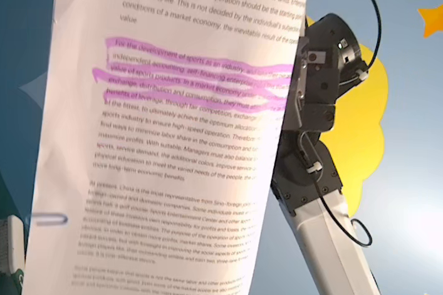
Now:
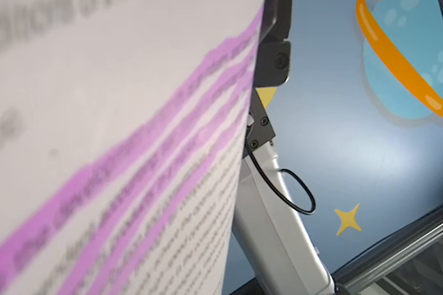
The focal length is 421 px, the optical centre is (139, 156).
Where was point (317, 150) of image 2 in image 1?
[412, 232]
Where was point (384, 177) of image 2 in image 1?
out of view
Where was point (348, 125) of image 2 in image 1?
out of view
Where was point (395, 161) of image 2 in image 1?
out of view
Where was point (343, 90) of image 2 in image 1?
out of view
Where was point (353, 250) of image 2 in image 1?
out of view
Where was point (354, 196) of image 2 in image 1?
out of view
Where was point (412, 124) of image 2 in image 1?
out of view
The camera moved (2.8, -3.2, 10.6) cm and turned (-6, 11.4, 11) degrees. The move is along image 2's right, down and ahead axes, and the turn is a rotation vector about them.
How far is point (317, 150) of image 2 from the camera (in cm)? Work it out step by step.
Match in image 1: (412, 232)
Lens distortion: small, but non-square pixels can throw off triangulation
Depth by eye ≈ 74.3 cm
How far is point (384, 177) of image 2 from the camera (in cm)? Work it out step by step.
Match in image 1: out of view, so can't triangulate
Depth by eye ≈ 78.6 cm
